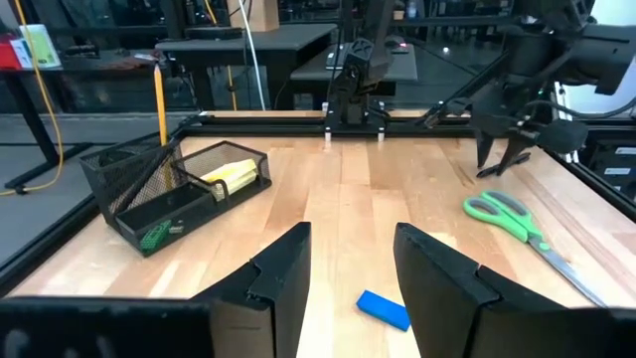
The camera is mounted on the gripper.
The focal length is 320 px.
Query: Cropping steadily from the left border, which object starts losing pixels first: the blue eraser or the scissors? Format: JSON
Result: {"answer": "the blue eraser"}
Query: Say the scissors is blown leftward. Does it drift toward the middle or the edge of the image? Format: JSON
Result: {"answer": "the middle"}
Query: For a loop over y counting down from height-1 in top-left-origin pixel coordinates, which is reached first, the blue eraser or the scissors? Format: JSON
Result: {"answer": "the blue eraser"}
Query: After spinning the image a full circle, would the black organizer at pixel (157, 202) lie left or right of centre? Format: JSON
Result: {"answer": "left"}
